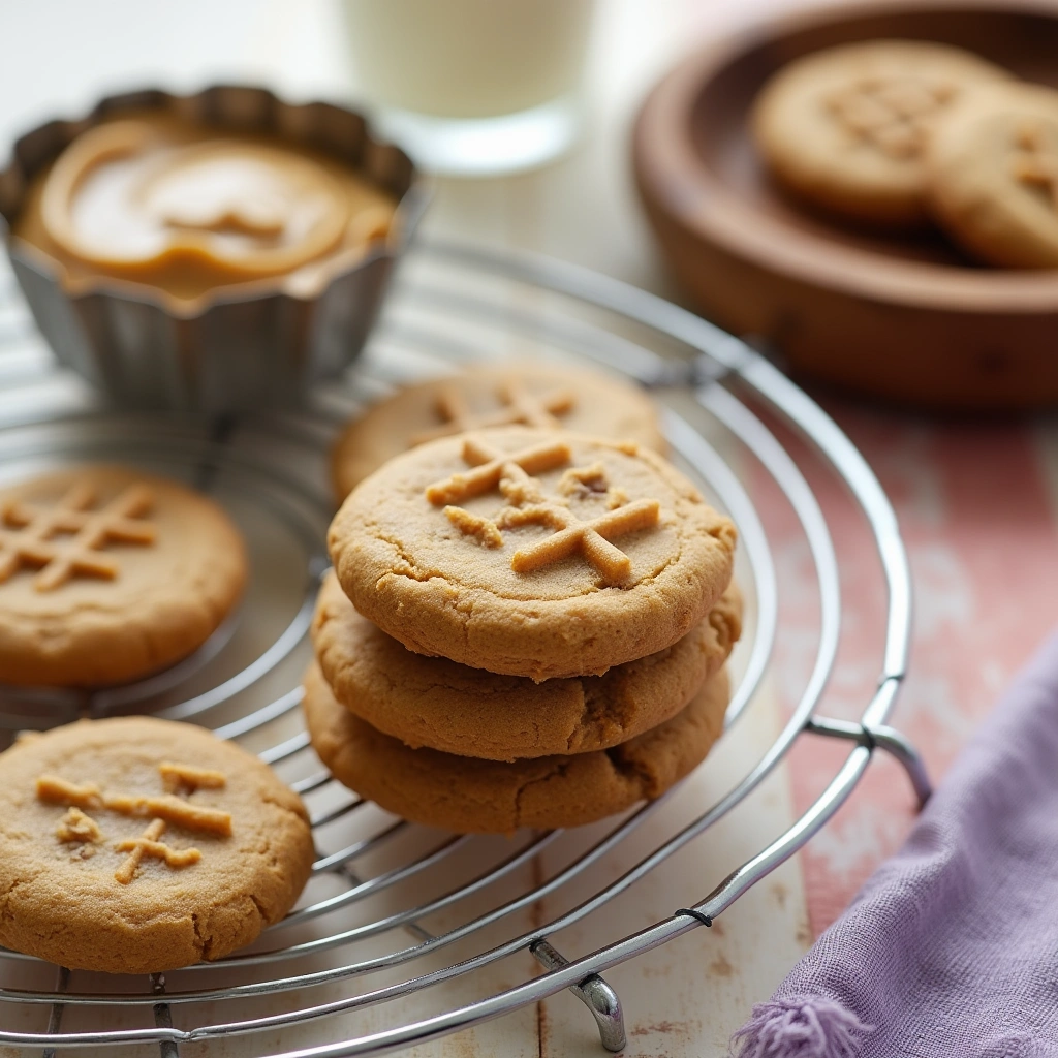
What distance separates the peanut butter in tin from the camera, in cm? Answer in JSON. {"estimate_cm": 41.0}
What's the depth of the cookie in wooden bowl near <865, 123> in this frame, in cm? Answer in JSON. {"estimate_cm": 47.1}
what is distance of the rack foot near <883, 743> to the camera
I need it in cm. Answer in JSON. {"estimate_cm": 34.0}
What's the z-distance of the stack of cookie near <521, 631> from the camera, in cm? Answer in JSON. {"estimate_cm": 30.4}
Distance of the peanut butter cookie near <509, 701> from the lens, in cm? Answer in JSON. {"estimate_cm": 31.3}
